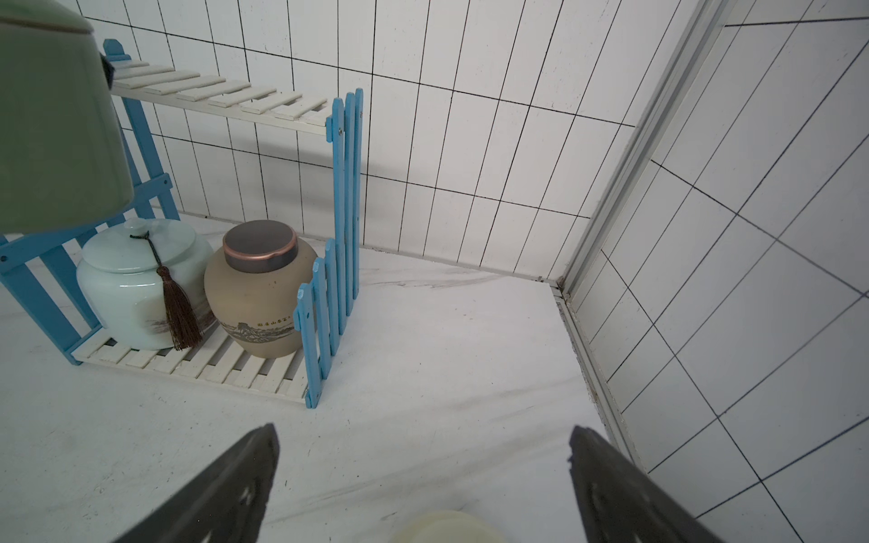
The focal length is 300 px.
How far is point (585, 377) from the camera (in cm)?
46.7
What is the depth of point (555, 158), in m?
0.540
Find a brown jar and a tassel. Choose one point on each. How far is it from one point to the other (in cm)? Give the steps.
Brown jar: pixel (258, 300), depth ~ 30.9 cm
Tassel: pixel (180, 306), depth ~ 33.3 cm
Offset in the image plane ~ 9.9 cm
Depth offset = 33.3 - 30.9 = 2.4 cm
Distance = sqrt(offset in the image plane**2 + depth offset**2) = sqrt(9.9**2 + 2.4**2) = 10.2 cm
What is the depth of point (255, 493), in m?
0.083
